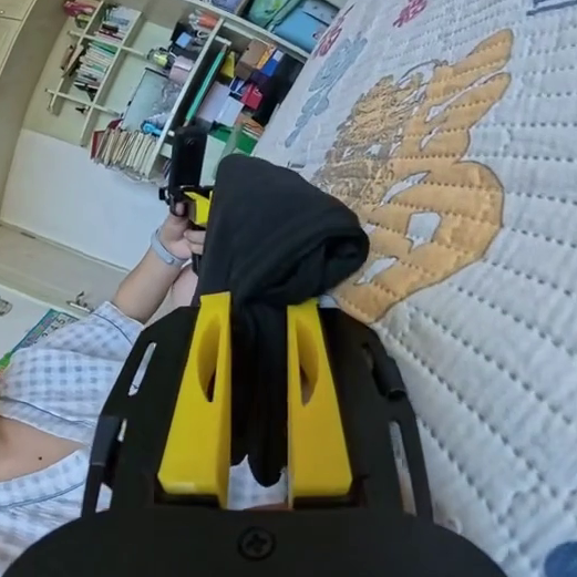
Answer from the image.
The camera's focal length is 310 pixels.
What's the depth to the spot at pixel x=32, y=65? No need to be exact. 5 ft
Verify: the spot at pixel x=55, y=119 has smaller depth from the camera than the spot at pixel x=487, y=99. No
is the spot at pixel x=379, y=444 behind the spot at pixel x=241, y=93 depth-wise No
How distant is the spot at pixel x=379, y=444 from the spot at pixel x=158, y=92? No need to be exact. 9 ft
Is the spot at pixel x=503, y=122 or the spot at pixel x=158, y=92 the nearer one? The spot at pixel x=503, y=122
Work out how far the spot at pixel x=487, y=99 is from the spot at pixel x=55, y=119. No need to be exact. 10 ft
